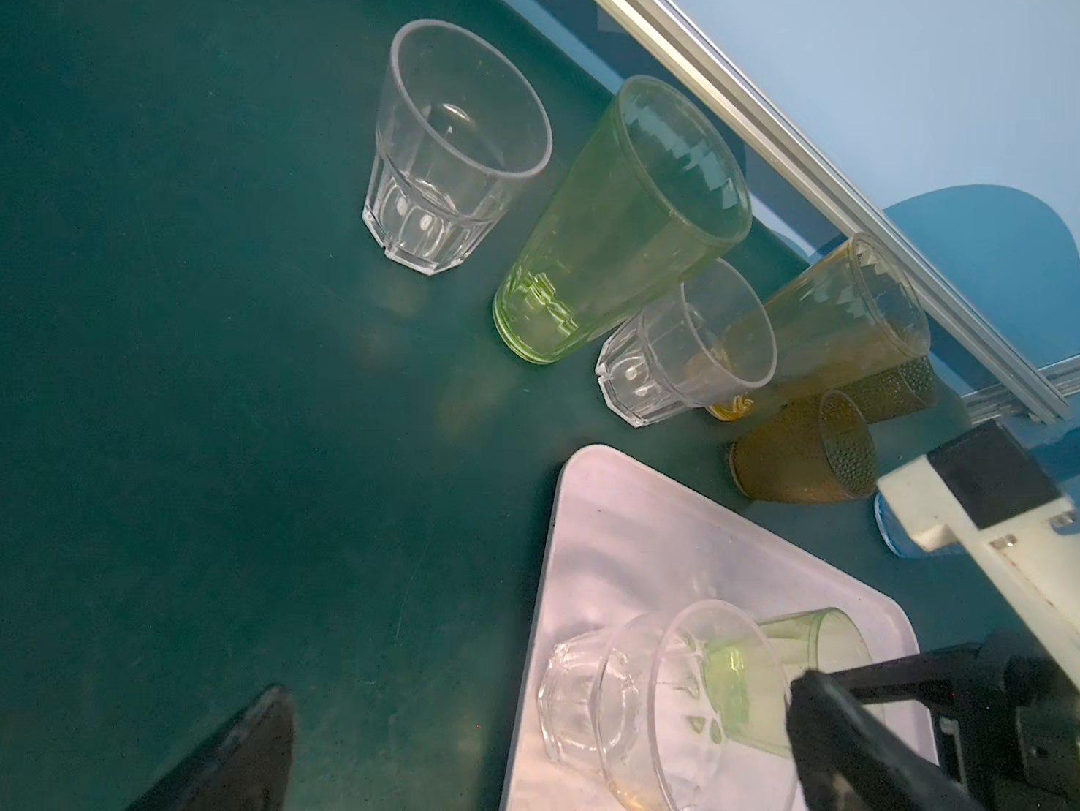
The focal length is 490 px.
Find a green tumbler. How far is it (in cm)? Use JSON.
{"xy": [645, 215], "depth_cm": 20.0}
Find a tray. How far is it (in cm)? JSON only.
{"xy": [645, 547], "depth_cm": 30.6}
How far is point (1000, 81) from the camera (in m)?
0.428
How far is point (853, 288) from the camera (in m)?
0.285
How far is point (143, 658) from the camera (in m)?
0.172
